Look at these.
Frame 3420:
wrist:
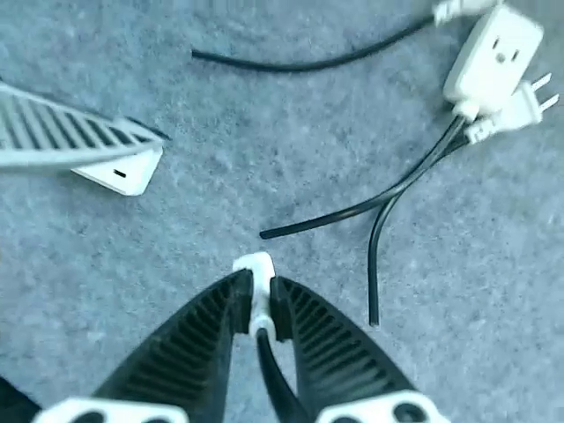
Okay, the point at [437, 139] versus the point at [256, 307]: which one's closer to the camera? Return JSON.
{"estimate": "point at [256, 307]"}

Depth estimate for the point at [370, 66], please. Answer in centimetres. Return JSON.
{"estimate_cm": 21.1}

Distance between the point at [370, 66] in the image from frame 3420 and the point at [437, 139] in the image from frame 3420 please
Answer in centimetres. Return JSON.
{"estimate_cm": 5.3}

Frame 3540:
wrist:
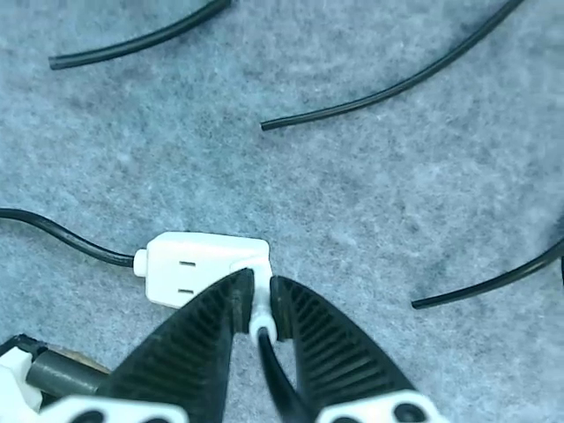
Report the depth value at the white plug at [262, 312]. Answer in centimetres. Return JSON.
{"estimate_cm": 11.7}

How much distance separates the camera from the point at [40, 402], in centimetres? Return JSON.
{"estimate_cm": 18.3}

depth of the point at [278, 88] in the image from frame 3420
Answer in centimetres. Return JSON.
{"estimate_cm": 20.8}

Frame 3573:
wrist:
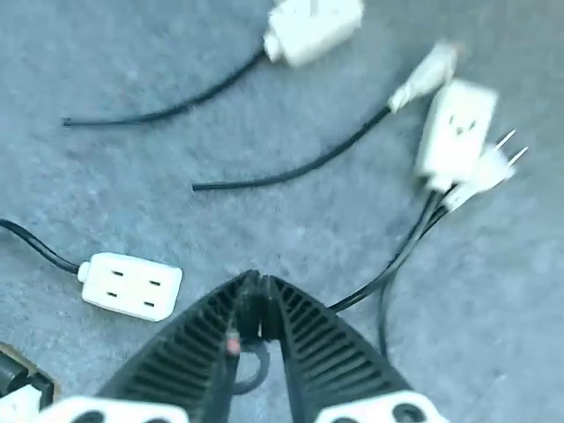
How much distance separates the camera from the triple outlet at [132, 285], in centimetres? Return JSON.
{"estimate_cm": 21.8}

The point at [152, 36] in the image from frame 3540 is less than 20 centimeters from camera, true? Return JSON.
{"estimate": true}

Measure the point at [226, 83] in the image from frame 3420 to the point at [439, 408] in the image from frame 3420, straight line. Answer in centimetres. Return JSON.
{"estimate_cm": 21.1}

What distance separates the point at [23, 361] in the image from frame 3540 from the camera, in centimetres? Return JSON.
{"estimate_cm": 18.1}

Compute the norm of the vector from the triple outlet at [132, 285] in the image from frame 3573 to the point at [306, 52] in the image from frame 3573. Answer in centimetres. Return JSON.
{"estimate_cm": 16.1}

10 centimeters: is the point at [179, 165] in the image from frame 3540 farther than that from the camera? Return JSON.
{"estimate": true}

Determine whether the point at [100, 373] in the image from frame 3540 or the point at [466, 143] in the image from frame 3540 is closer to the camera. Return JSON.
{"estimate": "point at [466, 143] in the image from frame 3540"}

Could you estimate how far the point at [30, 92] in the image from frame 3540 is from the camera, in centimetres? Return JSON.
{"estimate_cm": 16.7}

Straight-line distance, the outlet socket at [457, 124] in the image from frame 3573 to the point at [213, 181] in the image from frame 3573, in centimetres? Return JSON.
{"estimate_cm": 13.9}

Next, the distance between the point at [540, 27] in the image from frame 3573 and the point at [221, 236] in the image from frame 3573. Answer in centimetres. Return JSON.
{"estimate_cm": 22.2}

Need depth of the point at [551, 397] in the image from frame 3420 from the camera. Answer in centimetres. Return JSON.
{"estimate_cm": 22.6}

